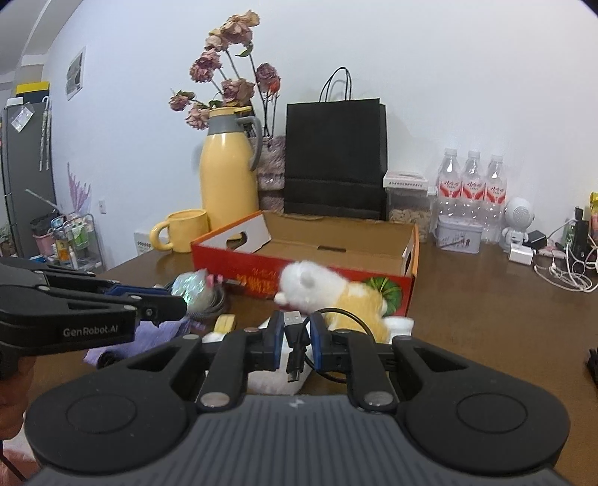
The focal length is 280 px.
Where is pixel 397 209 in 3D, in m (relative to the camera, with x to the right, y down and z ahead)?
(0.226, -0.090, 0.600)

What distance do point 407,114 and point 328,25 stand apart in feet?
1.155

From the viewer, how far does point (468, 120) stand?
548 mm

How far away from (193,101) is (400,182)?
0.626m

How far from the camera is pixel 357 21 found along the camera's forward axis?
1.857 feet

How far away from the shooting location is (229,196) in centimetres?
60.9

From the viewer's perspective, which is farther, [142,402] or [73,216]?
[73,216]

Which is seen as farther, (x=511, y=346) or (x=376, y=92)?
(x=376, y=92)

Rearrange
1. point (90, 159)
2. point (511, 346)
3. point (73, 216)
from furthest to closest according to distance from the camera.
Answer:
point (73, 216)
point (90, 159)
point (511, 346)

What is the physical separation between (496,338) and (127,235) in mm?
1626

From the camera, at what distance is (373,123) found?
55.9 cm

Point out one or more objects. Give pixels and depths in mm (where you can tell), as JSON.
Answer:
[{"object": "black USB cable", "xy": [297, 346]}, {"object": "purple cloth pouch", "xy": [150, 337], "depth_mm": 242}]

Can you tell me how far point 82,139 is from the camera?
1.342m

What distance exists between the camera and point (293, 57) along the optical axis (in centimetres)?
68.2

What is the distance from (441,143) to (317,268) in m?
0.544

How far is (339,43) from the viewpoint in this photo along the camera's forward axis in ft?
2.015

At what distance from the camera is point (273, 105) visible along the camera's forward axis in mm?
746

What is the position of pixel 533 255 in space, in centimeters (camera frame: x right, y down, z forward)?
(55.9, 1.5, 48.7)
